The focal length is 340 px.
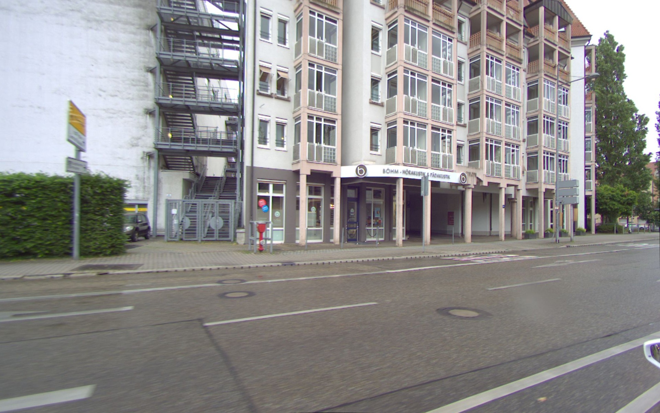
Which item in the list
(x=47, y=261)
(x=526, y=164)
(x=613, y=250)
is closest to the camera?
(x=47, y=261)

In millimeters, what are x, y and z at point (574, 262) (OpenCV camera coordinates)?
(8572, 1829, 12009)

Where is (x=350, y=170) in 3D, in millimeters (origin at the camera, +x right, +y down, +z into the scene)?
(1019, -2064, 18808)

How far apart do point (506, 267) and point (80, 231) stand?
14.3 m

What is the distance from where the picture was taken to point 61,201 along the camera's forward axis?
37.2 feet

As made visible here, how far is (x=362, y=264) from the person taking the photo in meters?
11.8

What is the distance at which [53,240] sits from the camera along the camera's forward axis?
11332 millimetres

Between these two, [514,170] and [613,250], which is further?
[514,170]

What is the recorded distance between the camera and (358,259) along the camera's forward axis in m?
13.4

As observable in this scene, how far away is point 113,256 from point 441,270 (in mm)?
10998

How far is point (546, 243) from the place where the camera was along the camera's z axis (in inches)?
848

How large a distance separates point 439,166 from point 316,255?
1068 centimetres

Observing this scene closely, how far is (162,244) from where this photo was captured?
1518 centimetres

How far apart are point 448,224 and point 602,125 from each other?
32590 mm

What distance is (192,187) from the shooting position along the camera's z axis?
2840cm

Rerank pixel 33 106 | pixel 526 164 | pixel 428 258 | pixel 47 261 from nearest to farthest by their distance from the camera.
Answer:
pixel 47 261 → pixel 428 258 → pixel 33 106 → pixel 526 164

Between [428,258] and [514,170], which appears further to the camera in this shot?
[514,170]

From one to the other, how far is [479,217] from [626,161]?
3146cm

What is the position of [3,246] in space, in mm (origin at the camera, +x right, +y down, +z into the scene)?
(-10445, 1137, 10757)

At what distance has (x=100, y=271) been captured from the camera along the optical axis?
961 cm

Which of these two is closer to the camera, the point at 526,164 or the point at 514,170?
the point at 514,170

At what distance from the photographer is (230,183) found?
1185 inches

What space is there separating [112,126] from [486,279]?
82.5 feet
